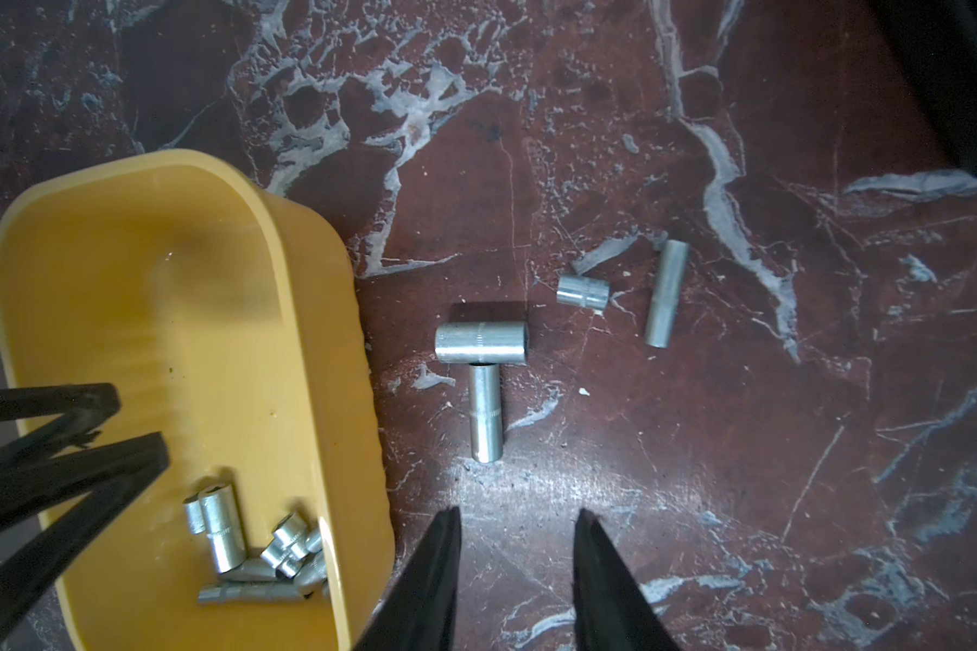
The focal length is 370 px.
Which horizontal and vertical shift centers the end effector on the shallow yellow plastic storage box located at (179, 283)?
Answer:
21cm to the left, then 0cm up
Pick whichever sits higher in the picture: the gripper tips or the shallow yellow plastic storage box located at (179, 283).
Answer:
the shallow yellow plastic storage box located at (179, 283)
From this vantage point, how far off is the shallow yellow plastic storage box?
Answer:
23cm
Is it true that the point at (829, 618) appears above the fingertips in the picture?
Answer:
no
